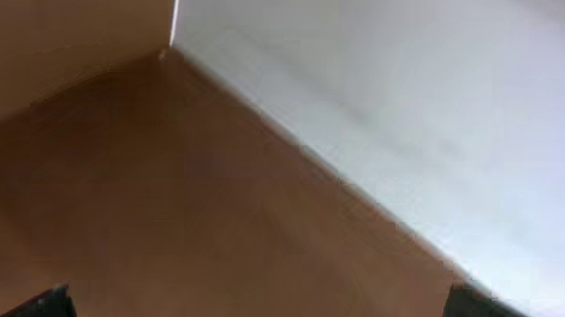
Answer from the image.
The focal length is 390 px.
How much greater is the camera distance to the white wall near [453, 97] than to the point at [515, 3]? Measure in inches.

3.1 inches.

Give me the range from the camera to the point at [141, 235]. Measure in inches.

20.1 inches.

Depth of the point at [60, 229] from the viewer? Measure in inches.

19.0 inches.

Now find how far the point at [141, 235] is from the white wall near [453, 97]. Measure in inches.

17.5 inches.

